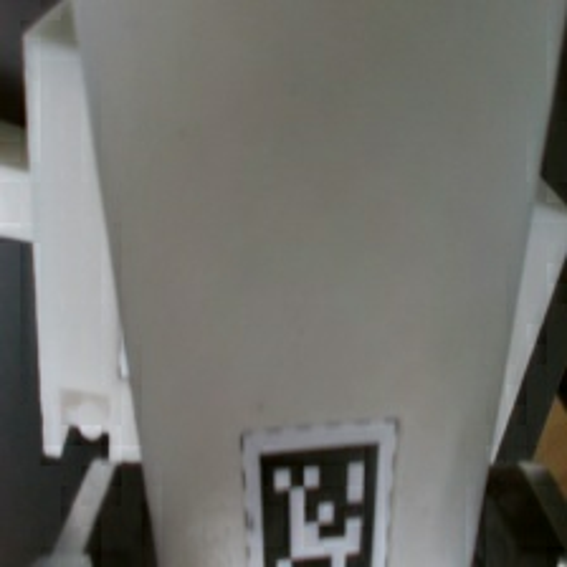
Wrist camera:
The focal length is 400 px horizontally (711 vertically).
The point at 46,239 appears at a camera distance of 87 millimetres.
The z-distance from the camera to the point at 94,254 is 88 millimetres.
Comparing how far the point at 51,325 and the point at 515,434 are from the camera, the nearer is the point at 51,325.
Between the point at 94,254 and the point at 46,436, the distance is 31 millimetres.
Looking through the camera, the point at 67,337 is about 92 millimetres away.
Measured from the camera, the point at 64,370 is 94 millimetres away.
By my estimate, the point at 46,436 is 98 millimetres from the camera.
